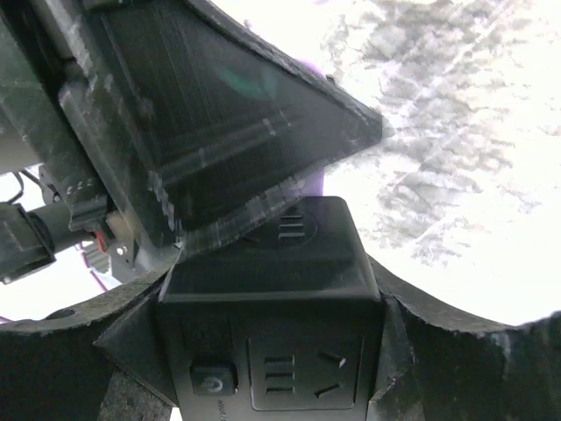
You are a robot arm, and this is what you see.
Work out how far pixel [316, 387] is from the camera's viewpoint. [mm] Number only.
98
Point to the black cube socket, then give the depth in mm. If something is missing from the image, reply "absent".
[272, 350], 93 mm
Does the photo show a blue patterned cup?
No.
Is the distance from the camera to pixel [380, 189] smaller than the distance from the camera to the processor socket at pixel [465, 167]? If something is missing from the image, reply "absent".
absent
